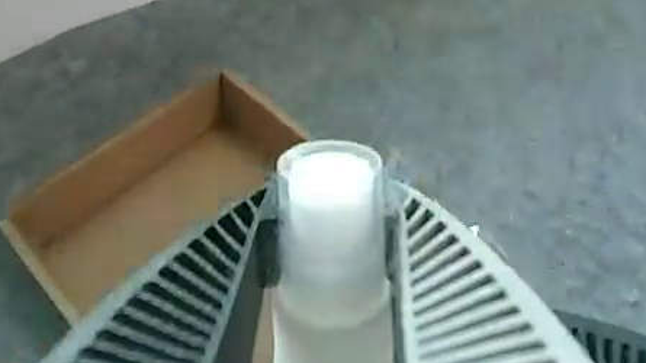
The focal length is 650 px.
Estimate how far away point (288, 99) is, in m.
0.446
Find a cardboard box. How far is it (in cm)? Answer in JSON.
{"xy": [202, 150], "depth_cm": 41.5}
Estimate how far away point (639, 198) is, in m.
0.390
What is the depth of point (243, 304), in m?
0.107
